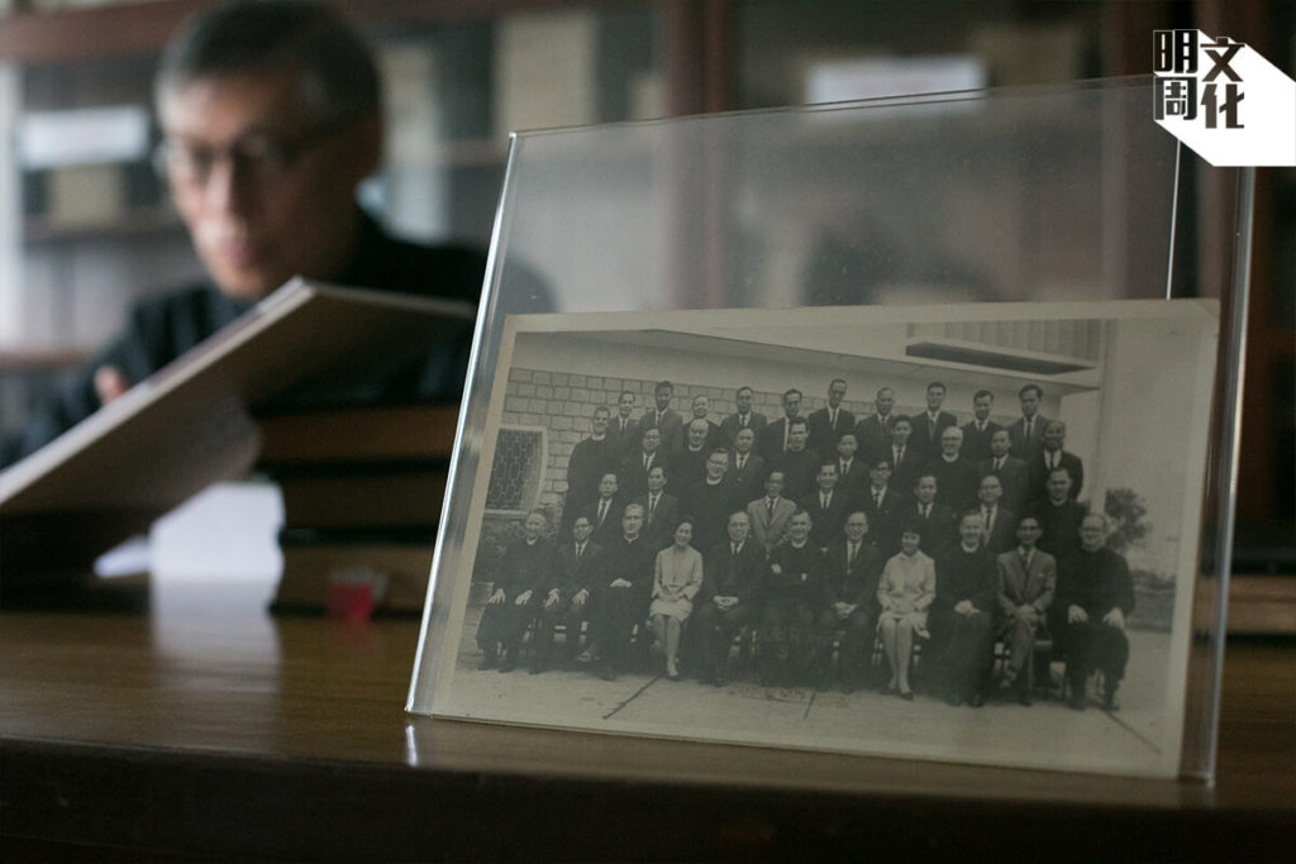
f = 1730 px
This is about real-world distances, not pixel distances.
Q1. Say how far the spot at (737, 701) is from the spot at (500, 402). Tell me briefly.
A1. Straight line: 9.0 centimeters.

Q2. Where along the depth axis is the clear acrylic photo frame located at (873, 247), counting from the camera? Tell me briefly.
A2. About 38.8 centimeters.

Q3. Next, the distance between the spot at (1037, 343) and the clear acrylic photo frame located at (873, 247). Tell me briefly.
A3. Best guess: 4.8 centimeters.

Q4. How far is the spot at (500, 402) from me, looking through this camera? Tell me briefly.
A4. 39.6 centimeters or so.

Q5. Find the depth of the spot at (737, 701). Tell me briefly.
A5. 35.7 centimeters.

